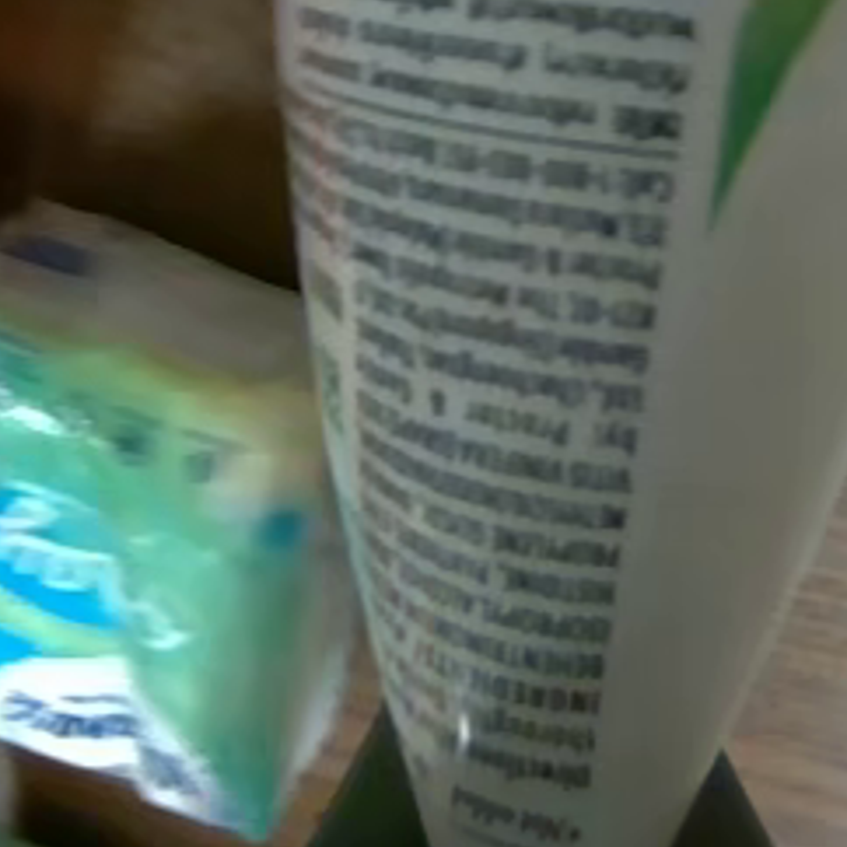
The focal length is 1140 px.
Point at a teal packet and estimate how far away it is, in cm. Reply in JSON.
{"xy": [145, 586], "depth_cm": 13.1}
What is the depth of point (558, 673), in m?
0.07
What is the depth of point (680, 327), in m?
0.06
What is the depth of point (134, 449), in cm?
12.1
